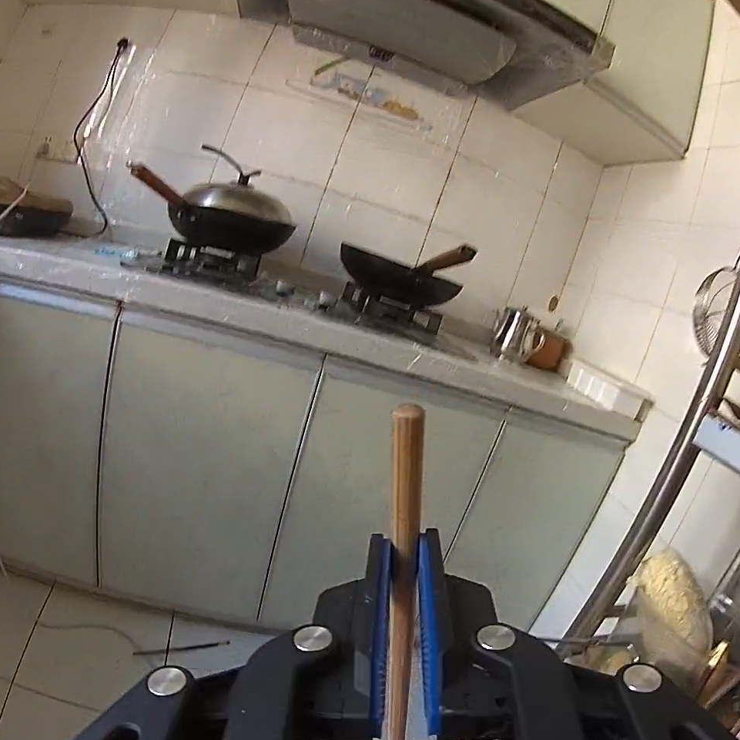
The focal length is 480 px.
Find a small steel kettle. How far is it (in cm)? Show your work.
Position in the image: (515, 335)
Opposite edges: (494, 327), (544, 341)
Size in pixels = √((544 − 494)² + (341 − 327)²) = 52 px
Physical size ≈ 14.3 cm
Distance from the camera = focal length × physical size ÷ size in pixels = 480 × 14.3 ÷ 52 = 132.0 cm
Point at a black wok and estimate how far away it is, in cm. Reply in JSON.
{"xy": [400, 283], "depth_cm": 101.6}
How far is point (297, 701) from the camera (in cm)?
6.6
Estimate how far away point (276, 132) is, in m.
1.114
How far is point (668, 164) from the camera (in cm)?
106.9
